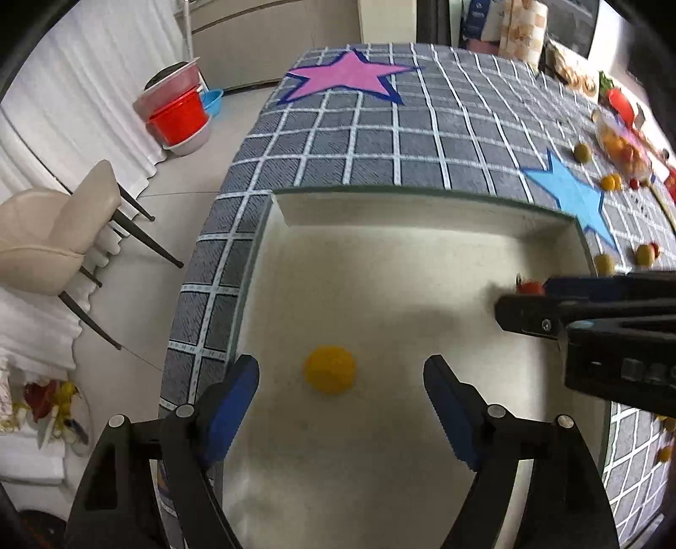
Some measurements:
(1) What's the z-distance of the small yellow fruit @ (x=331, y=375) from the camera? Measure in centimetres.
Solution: Its depth is about 11.6 centimetres.
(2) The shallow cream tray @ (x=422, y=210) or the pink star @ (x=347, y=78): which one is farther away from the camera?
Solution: The pink star sits farther back.
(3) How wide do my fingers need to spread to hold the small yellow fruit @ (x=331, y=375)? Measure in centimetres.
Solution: 2.6 centimetres
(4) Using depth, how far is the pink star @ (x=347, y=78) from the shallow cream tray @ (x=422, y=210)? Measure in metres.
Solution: roughly 0.265 metres
